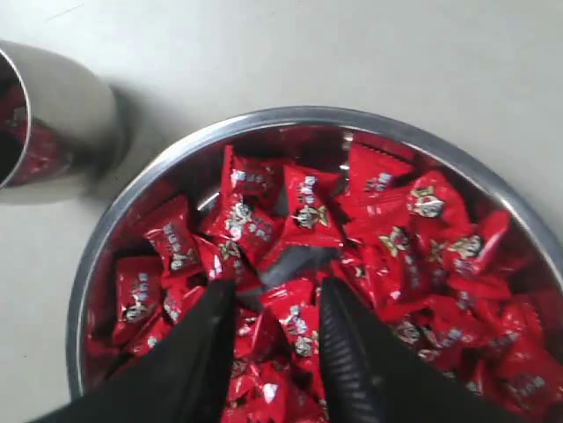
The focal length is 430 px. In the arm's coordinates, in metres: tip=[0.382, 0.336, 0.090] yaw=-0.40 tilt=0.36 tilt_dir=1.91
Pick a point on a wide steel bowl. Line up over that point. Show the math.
Wide steel bowl: pixel (188, 167)
Spot straight below the gripper: (319, 246)
Error right in the picture ≈ -0.060 m
Error up in the picture ≈ 0.036 m
Picture right, in the arm's axes = (cos(yaw), sin(yaw)) = (cos(-0.40), sin(-0.40)) = (0.921, -0.389)
Picture up, in the arm's axes = (-sin(yaw), cos(yaw)) = (0.389, 0.921)
Move = error right × picture right + error up × picture up = -0.060 × (0.921, -0.389) + 0.036 × (0.389, 0.921) = (-0.041, 0.056) m
New position = tip + move = (0.382, 0.336) + (-0.041, 0.056) = (0.341, 0.392) m
Length of the move = √((-0.041)² + 0.056²) = 0.069 m
Already lined up (within 0.02 m)? 0.069 ≥ 0.02, so no
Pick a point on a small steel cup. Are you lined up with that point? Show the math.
Small steel cup: pixel (62, 136)
Spot straight below the gripper: (319, 246)
Error right in the picture ≈ -0.100 m
Error up in the picture ≈ 0.048 m
Picture right, in the arm's axes = (cos(yaw), sin(yaw)) = (cos(-0.40), sin(-0.40)) = (0.921, -0.389)
Picture up, in the arm's axes = (-sin(yaw), cos(yaw)) = (0.389, 0.921)
Move = error right × picture right + error up × picture up = -0.100 × (0.921, -0.389) + 0.048 × (0.389, 0.921) = (-0.073, 0.083) m
New position = tip + move = (0.382, 0.336) + (-0.073, 0.083) = (0.309, 0.419) m
Length of the move = √((-0.073)² + 0.083²) = 0.111 m
Lined up (within 0.02 m)? 0.111 ≥ 0.02, so no
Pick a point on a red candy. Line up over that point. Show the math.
Red candy: pixel (164, 226)
Spot straight below the gripper: (319, 246)
Error right in the picture ≈ -0.075 m
Error up in the picture ≈ 0.006 m
Picture right, in the arm's axes = (cos(yaw), sin(yaw)) = (cos(-0.40), sin(-0.40)) = (0.921, -0.389)
Picture up, in the arm's axes = (-sin(yaw), cos(yaw)) = (0.389, 0.921)
Move = error right × picture right + error up × picture up = -0.075 × (0.921, -0.389) + 0.006 × (0.389, 0.921) = (-0.067, 0.035) m
New position = tip + move = (0.382, 0.336) + (-0.067, 0.035) = (0.315, 0.371) m
Length of the move = √((-0.067)² + 0.035²) = 0.076 m
Already lined up (within 0.02 m)? 0.076 ≥ 0.02, so no
